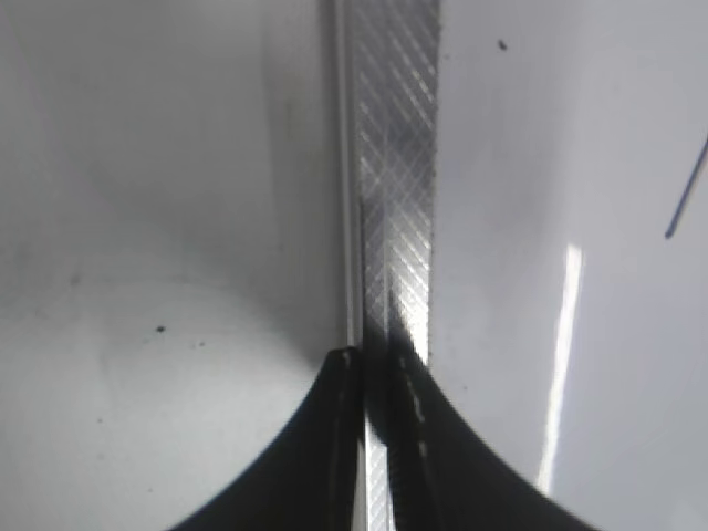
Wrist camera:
- please estimate depth for the point at (242,361)
Answer in millimeters. A rough figure will do.
- approx. 117 mm
- please estimate depth for the point at (422,184)
Answer in millimeters. A rough figure will do.
- approx. 98 mm
- please estimate depth for the point at (90,309)
Answer in millimeters. A rough figure will do.
- approx. 106 mm
